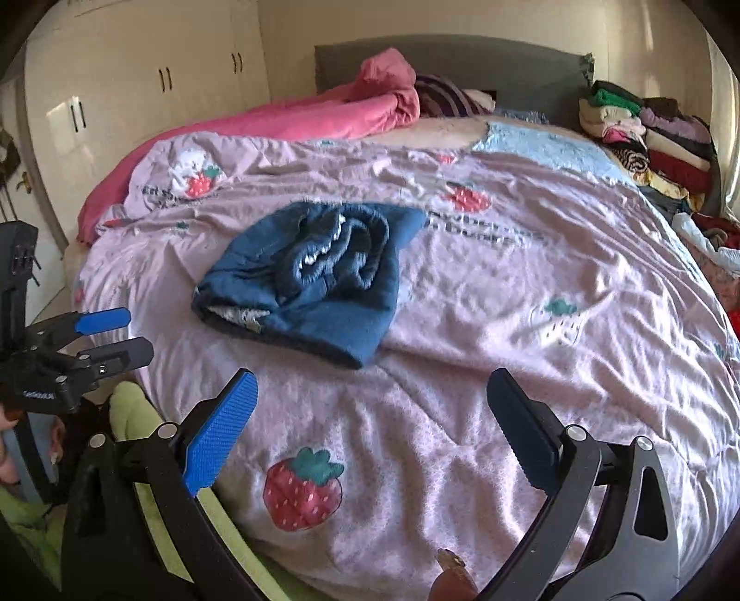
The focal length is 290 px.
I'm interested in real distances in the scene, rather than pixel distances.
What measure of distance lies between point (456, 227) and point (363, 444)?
10.76 inches

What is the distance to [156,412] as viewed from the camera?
0.189 m

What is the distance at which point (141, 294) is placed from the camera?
0.990 ft

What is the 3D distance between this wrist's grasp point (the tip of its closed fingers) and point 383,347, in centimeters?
8.1

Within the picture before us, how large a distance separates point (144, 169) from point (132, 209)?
0.136 metres

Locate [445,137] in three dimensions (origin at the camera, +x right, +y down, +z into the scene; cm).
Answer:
(25.2, -52.6, 82.2)

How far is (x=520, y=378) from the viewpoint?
0.173m

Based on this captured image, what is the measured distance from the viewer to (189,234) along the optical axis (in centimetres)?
41.9

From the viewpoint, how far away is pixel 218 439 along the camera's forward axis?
7.4cm

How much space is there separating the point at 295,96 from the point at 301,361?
2863mm

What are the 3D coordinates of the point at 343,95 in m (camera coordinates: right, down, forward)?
(-0.132, -1.008, 1.176)

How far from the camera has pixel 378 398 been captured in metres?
0.185

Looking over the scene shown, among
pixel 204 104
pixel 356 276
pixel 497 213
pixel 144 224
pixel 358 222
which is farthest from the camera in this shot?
pixel 204 104

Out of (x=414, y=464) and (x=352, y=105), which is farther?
(x=352, y=105)

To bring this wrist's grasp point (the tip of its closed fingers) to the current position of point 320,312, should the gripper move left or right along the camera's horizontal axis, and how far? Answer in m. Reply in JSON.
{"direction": "left", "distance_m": 0.040}

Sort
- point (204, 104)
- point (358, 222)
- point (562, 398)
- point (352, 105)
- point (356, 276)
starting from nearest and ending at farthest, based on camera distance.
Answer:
1. point (562, 398)
2. point (356, 276)
3. point (358, 222)
4. point (352, 105)
5. point (204, 104)

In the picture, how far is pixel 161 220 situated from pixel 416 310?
554mm

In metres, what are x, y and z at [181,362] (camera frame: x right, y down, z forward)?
(-0.185, 0.067, 0.232)

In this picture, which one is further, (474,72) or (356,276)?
(474,72)

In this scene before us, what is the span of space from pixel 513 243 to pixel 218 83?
2.762 meters

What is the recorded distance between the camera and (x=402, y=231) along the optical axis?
11.01 inches

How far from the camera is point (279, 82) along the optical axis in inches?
84.90

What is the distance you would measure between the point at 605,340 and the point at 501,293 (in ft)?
0.366

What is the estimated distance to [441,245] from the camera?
310mm

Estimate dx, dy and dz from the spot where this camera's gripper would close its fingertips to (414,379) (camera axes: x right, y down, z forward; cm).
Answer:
(3.0, 2.2, 6.2)

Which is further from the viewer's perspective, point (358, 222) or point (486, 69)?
point (486, 69)

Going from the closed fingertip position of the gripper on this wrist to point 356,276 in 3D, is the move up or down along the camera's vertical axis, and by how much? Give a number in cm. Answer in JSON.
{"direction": "up", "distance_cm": 5.1}
